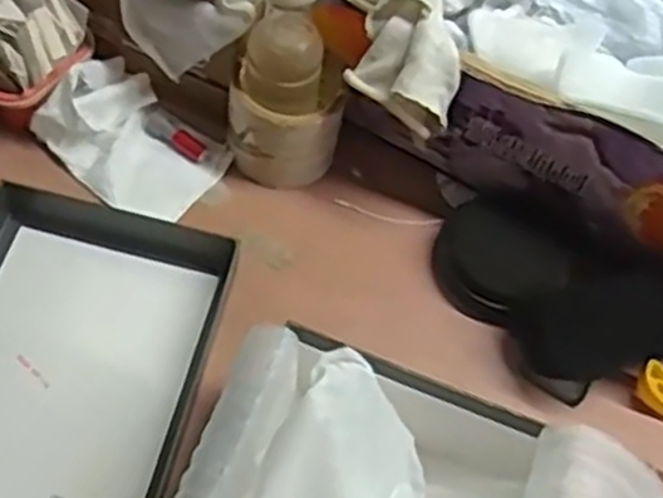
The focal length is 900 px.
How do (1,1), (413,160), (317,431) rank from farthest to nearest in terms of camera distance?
1. (413,160)
2. (1,1)
3. (317,431)

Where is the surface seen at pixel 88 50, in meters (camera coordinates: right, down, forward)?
(-0.191, -0.155, 0.686)

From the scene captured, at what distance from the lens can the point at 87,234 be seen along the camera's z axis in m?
0.656

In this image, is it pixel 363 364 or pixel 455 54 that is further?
pixel 455 54

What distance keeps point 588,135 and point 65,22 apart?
384 mm

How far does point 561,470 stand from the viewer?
0.500m

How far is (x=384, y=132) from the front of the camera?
0.727 metres

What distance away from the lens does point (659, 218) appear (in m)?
0.636

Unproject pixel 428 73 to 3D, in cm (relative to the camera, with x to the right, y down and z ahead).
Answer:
(6.4, -11.7, 59.6)

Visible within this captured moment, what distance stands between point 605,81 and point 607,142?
4.3 centimetres

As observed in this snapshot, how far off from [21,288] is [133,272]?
0.079 meters

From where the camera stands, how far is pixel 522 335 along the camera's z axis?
0.632 metres

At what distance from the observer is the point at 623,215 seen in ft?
2.140

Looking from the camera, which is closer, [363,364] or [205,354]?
[363,364]

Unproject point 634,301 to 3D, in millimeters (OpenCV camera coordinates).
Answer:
(202, 33, 629)

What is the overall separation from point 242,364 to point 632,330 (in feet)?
0.902

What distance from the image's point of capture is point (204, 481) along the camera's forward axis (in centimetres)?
48.7

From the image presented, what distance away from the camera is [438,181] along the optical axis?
2.400ft

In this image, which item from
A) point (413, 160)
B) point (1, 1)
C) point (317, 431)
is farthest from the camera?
point (413, 160)

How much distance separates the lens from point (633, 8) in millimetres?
630

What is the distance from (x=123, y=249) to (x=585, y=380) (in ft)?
1.107

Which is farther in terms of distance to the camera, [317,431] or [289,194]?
[289,194]

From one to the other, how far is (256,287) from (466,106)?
0.646 ft
